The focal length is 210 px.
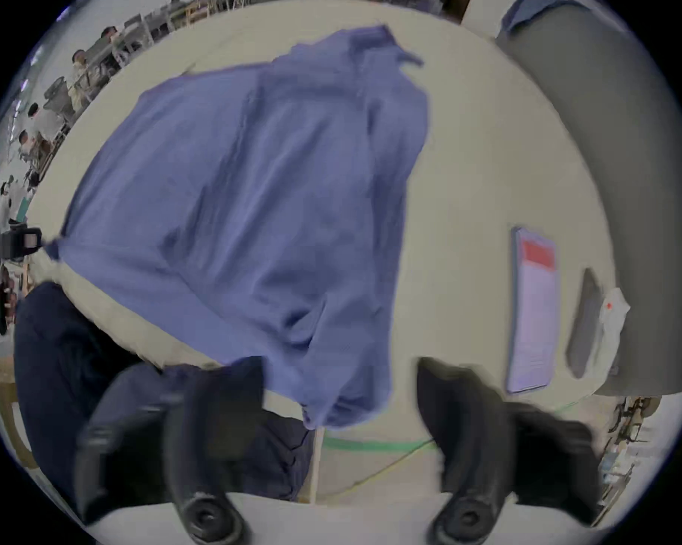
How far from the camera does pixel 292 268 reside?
0.571 feet

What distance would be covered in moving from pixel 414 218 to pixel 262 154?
0.519 feet

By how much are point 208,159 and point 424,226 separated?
230 millimetres

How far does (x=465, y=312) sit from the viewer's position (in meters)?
0.170

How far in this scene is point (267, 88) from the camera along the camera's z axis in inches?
7.59

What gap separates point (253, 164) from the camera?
17.9 cm

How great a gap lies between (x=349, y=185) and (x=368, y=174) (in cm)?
2.1

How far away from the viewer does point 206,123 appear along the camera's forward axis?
183mm

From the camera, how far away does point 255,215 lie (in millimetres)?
172

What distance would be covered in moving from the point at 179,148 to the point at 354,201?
0.733 feet

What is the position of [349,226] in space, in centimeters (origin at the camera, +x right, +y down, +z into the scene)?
(0.7, -3.8, 17.4)

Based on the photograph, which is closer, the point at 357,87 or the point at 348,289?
the point at 348,289

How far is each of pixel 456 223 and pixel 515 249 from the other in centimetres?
8.2

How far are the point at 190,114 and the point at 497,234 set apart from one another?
407mm

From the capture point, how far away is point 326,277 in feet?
0.571

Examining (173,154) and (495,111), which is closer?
(173,154)

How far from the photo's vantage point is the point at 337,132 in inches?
7.27

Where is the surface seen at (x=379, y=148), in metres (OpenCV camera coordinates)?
(0.038, -0.122, 0.184)

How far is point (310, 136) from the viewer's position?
0.181m

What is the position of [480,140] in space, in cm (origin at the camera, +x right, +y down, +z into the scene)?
(18.1, -17.0, 20.1)

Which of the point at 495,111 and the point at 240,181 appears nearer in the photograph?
the point at 240,181
